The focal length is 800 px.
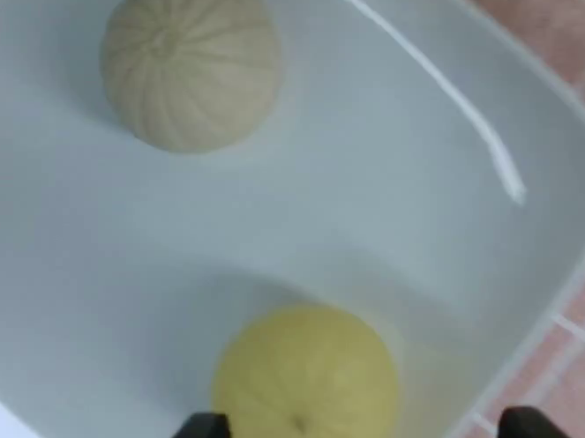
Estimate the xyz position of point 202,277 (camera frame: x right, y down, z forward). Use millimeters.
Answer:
(-28, 19, 254)

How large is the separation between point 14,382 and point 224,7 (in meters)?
0.146

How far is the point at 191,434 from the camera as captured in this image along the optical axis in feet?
0.349

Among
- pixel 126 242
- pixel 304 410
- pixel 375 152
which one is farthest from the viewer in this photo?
pixel 126 242

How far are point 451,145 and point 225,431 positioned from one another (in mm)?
136

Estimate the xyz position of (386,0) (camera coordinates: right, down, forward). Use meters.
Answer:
(0.027, -0.062, 0.229)

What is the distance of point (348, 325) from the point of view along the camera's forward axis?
0.707ft

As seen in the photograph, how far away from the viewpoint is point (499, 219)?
22.7cm

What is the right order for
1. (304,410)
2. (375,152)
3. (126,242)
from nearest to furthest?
1. (304,410)
2. (375,152)
3. (126,242)

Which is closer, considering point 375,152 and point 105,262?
point 375,152

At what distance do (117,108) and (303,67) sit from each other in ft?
0.183

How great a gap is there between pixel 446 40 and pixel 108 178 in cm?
11.5

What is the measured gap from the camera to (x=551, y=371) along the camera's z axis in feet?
0.760

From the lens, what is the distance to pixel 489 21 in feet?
0.691

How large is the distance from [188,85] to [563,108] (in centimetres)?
9.8

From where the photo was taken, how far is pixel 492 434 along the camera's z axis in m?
0.236

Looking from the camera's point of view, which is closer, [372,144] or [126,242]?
[372,144]

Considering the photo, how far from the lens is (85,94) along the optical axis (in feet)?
0.861

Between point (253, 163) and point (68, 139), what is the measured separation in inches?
2.49

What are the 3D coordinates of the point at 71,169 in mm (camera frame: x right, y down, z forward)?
(-71, -16, 265)

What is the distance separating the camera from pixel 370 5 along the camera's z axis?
0.233 metres

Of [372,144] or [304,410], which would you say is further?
[372,144]

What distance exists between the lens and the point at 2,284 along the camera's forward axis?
0.895 feet
